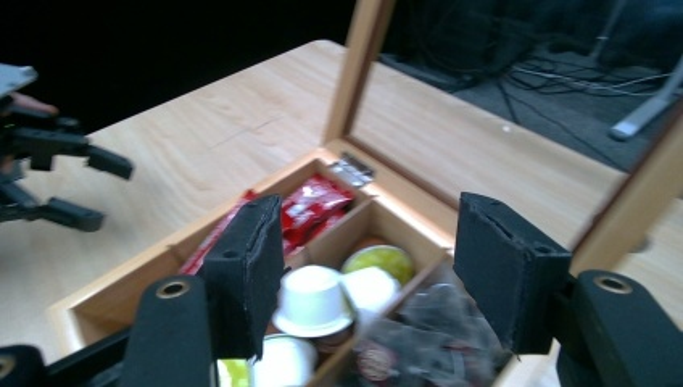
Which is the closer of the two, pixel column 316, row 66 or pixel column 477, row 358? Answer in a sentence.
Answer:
Pretty sure it's pixel column 477, row 358.
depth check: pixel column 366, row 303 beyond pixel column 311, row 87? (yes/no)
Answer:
no
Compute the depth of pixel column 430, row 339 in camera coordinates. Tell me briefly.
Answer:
20 cm.
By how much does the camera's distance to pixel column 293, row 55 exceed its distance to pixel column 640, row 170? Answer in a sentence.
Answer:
Depth difference is 44 cm.
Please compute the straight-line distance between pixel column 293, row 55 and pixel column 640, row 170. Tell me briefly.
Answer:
Close to 54 cm.
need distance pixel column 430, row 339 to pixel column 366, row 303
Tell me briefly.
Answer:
Straight line: 5 cm.
